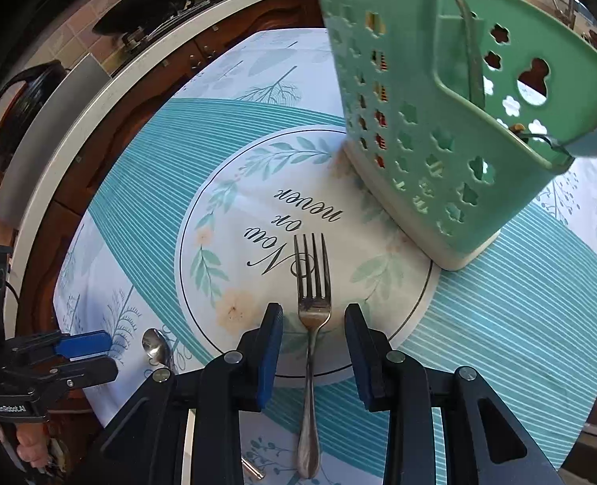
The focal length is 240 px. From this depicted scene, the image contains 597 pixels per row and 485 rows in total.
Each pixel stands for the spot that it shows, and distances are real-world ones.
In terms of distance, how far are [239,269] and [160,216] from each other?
0.120 metres

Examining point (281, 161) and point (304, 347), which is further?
point (281, 161)

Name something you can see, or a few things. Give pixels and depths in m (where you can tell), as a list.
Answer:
- steel fork (311, 281): 0.157 m
- green utensil caddy (441, 138)

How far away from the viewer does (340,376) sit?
0.431ft

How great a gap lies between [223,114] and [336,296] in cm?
24.8

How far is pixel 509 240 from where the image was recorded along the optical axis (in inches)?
5.11

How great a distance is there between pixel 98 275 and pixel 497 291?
0.396 m

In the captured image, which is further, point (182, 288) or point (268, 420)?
point (182, 288)

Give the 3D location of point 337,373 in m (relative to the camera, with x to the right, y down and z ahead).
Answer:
(0.023, 0.078, 0.132)

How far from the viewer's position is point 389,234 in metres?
0.156

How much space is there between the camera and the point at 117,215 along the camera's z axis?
0.255 metres

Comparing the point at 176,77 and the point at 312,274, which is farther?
the point at 176,77

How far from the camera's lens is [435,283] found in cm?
13.6

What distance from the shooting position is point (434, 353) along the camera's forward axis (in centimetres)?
12.1

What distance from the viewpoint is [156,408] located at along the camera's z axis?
5.2 centimetres

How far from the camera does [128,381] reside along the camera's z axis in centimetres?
16.9

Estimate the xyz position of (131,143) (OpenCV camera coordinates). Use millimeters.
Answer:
(-281, -168, 321)

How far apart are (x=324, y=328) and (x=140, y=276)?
0.599 feet
